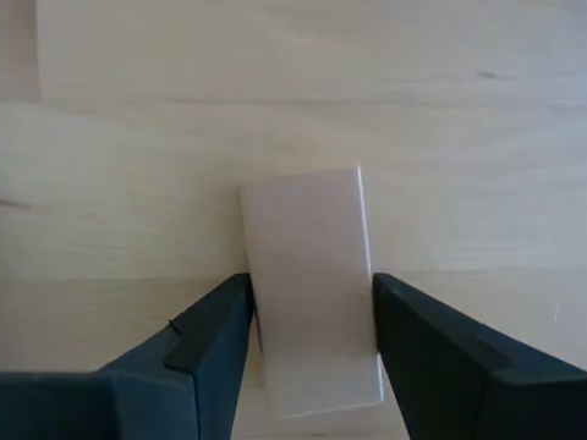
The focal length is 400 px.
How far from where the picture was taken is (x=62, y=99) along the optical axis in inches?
4.01

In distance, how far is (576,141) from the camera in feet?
0.404

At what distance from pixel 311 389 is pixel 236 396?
0.067ft

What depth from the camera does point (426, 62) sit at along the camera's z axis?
116mm

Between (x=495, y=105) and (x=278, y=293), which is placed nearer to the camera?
(x=278, y=293)

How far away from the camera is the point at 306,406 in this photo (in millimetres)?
98

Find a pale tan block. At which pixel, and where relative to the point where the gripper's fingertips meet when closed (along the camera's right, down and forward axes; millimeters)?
(312, 287), offset (2, -4, -14)

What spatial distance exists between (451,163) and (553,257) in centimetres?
4.3

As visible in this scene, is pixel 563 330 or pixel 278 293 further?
pixel 563 330

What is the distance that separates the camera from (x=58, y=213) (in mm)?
104

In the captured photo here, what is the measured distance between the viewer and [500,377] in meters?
0.057

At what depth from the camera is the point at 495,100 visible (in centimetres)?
11.9

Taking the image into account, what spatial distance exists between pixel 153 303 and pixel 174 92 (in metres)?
0.059

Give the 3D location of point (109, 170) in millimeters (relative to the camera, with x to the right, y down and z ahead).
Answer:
(-51, -14, 105)

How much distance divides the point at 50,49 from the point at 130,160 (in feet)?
0.117

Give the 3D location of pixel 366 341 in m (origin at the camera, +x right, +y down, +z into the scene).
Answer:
(0.018, 0.030, 0.099)

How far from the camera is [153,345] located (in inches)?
2.51

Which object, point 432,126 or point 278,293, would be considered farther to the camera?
point 432,126
